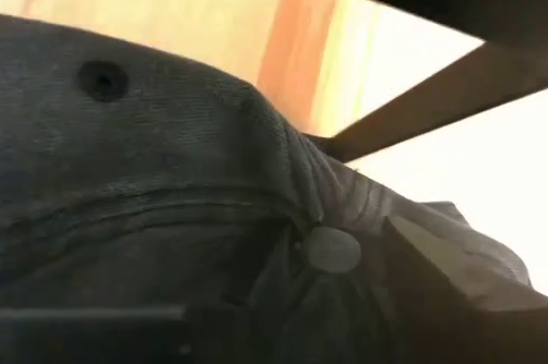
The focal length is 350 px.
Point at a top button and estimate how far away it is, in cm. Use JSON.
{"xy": [104, 81], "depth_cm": 11.6}
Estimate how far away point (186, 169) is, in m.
0.121
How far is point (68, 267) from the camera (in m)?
0.119
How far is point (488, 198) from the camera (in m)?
0.190
